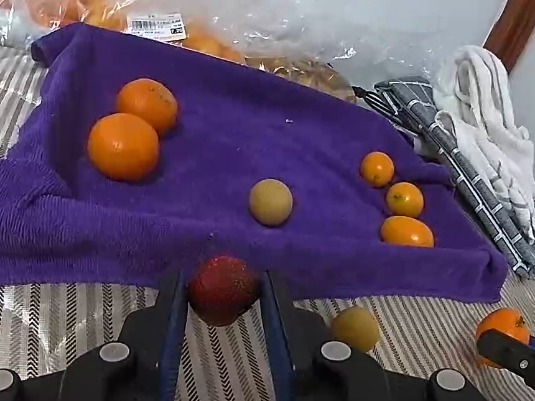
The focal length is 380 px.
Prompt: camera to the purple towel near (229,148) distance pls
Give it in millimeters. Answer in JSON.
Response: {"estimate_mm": 279}

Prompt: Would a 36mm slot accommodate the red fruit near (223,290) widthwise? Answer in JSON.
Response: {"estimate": true}

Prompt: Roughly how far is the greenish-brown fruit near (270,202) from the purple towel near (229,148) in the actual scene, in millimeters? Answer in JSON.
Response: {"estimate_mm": 76}

